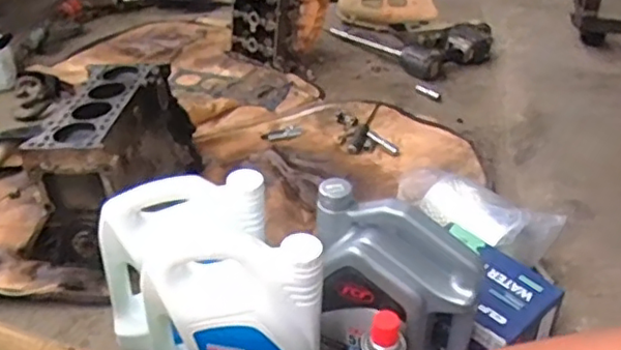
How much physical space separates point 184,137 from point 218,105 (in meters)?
0.279

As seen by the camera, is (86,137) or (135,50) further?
(135,50)

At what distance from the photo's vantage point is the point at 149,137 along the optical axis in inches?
46.57

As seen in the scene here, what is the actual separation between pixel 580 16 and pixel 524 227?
3.375ft

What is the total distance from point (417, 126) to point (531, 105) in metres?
0.300

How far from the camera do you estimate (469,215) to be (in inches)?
43.49

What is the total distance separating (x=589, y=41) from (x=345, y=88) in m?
0.759

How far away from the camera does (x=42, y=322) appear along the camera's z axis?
1020mm

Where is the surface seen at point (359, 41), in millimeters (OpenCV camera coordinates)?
(153, -414, 1983)

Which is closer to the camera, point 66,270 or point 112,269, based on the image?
point 112,269

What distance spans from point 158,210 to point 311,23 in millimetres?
1028

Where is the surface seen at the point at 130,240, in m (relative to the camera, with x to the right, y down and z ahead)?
(-0.239, 0.087, 0.849)

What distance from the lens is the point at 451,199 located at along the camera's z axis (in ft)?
3.682

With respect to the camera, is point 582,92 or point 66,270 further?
point 582,92

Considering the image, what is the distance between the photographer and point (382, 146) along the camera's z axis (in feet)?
4.719

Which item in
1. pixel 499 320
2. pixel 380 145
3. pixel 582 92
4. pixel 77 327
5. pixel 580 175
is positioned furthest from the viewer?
pixel 582 92

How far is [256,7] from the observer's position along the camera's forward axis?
175.5 cm

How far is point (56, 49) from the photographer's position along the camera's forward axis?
188.8cm

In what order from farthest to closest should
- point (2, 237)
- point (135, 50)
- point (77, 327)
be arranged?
1. point (135, 50)
2. point (2, 237)
3. point (77, 327)

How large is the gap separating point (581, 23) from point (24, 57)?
159.8 centimetres

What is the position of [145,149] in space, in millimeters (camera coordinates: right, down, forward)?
(-300, -46, 1159)

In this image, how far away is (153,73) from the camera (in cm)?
121.3

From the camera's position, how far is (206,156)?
4.535 ft
